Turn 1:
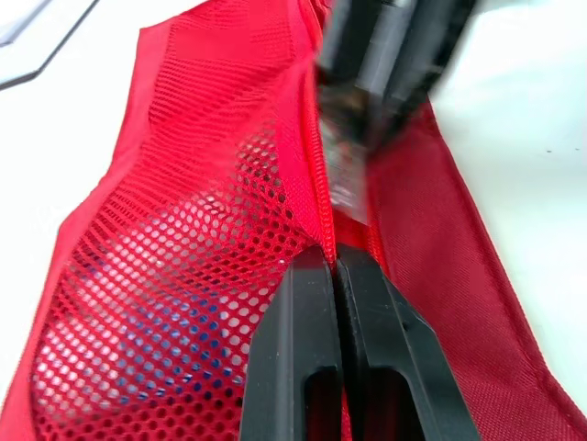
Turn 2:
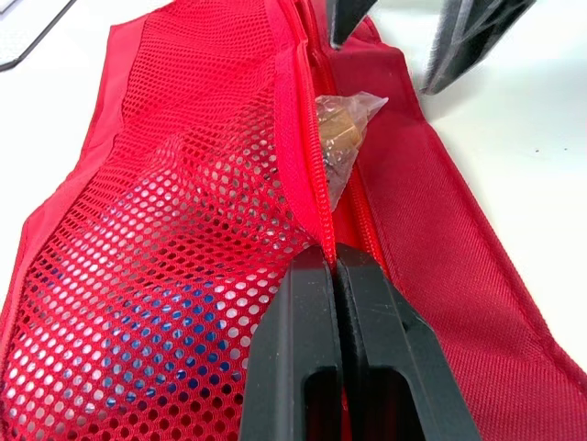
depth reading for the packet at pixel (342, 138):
127 mm
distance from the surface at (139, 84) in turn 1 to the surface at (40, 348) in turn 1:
163 mm
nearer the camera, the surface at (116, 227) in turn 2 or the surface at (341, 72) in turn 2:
The surface at (116, 227) in turn 2
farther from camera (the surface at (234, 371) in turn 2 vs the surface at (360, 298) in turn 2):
The surface at (234, 371) in turn 2
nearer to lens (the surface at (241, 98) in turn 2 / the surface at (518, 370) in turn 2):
The surface at (518, 370) in turn 2
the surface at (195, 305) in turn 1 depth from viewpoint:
112 mm
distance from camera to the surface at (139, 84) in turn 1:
221 mm
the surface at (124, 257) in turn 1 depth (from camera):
134 mm
